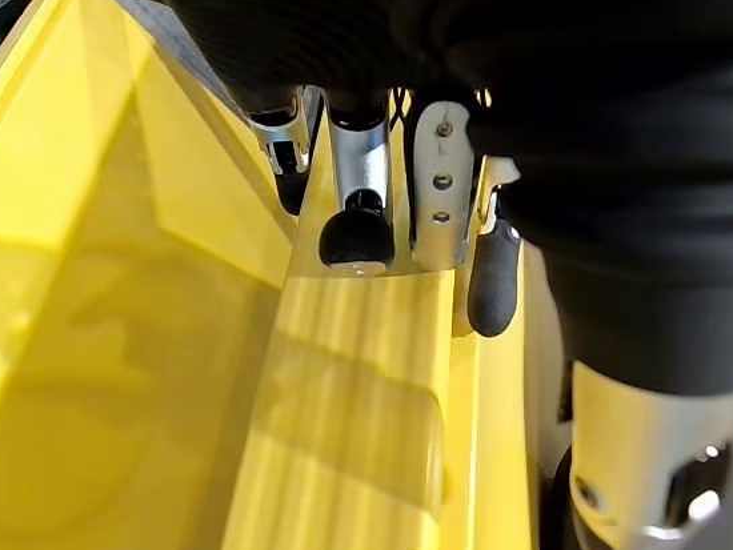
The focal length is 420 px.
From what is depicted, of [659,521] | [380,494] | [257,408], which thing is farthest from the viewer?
[257,408]

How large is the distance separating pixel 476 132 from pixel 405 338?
2.78 inches

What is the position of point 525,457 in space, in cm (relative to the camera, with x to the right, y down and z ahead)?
(6.4, 7.4, 16.2)

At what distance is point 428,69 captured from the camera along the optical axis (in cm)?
7.8

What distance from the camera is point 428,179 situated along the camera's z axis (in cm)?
10.9

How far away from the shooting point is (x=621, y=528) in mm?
74

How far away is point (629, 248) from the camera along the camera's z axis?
0.164ft

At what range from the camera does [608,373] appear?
0.062 m

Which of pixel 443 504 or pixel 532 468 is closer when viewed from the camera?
pixel 443 504

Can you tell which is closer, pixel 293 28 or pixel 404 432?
pixel 293 28

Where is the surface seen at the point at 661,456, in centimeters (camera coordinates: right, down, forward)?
(4.7, 2.9, 6.3)

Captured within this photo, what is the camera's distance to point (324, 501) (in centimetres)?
11.1

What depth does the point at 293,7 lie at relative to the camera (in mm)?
71

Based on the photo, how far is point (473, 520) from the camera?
127 millimetres

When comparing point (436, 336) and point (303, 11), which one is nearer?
point (303, 11)

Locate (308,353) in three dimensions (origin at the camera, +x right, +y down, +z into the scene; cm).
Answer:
(-1.7, 2.4, 12.7)

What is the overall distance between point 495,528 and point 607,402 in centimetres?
9.9

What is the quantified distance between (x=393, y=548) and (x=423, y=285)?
69 millimetres

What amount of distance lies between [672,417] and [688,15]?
5.3 cm

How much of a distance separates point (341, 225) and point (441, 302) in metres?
0.036

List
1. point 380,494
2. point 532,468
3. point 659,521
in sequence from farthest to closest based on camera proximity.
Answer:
point 532,468, point 380,494, point 659,521

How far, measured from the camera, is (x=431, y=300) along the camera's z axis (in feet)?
0.395

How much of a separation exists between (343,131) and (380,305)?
50mm
